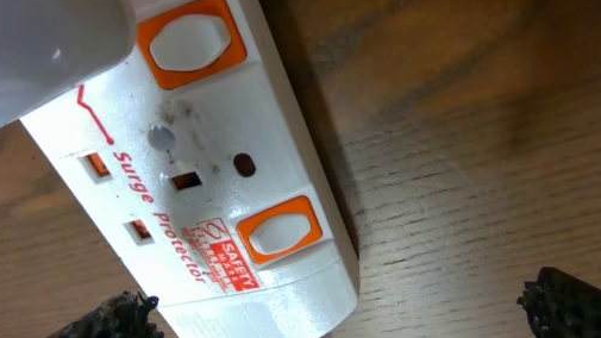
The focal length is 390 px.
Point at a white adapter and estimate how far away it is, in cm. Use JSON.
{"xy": [174, 142], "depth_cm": 9.6}
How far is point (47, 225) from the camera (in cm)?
15.0
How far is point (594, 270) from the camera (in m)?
0.131
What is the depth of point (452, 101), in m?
0.109
